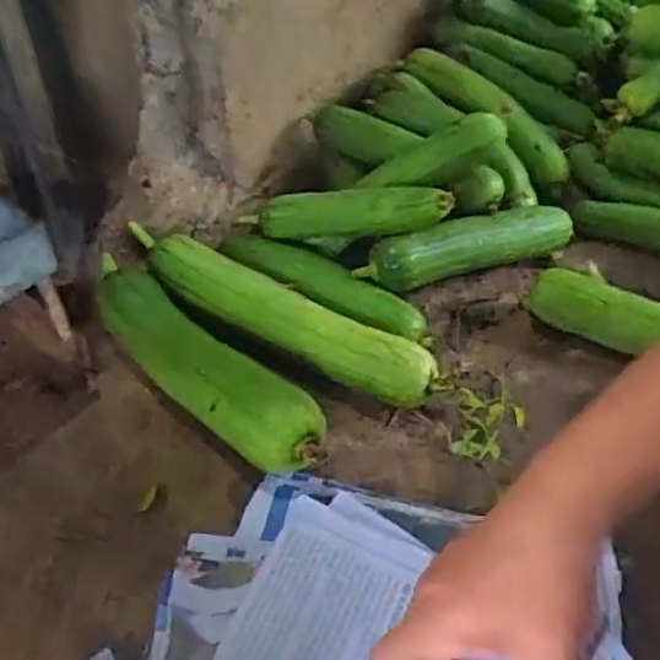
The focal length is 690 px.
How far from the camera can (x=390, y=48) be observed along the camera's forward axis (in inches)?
41.39

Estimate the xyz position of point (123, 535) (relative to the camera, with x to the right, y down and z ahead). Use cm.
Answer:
(-17.1, 17.0, 57.5)

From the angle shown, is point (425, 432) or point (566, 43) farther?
point (566, 43)

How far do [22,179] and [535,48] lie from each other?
2.426ft

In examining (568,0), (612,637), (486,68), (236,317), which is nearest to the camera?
(612,637)

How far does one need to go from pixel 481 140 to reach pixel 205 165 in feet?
1.058

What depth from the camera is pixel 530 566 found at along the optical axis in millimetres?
292

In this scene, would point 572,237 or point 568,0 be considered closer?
point 572,237

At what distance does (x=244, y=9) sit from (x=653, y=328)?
52.8cm

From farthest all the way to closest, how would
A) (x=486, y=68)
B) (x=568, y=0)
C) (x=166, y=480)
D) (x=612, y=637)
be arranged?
(x=568, y=0) → (x=486, y=68) → (x=166, y=480) → (x=612, y=637)

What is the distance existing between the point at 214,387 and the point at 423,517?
20.7cm

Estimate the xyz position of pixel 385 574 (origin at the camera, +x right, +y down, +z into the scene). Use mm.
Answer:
(42, 186, 526)

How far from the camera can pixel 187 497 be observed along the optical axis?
0.597m

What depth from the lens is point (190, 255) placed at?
2.331 ft

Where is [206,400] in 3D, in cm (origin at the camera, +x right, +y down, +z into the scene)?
(-10.6, 6.1, 59.6)

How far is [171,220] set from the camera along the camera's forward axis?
0.824 meters

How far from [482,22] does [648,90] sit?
31.0cm

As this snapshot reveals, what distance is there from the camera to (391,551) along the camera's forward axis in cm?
54.0

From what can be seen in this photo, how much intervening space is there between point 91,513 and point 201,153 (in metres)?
0.432

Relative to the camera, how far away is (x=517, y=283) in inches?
30.95

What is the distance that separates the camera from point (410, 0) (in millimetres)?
949

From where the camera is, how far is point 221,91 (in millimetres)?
770

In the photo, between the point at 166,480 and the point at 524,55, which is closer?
the point at 166,480
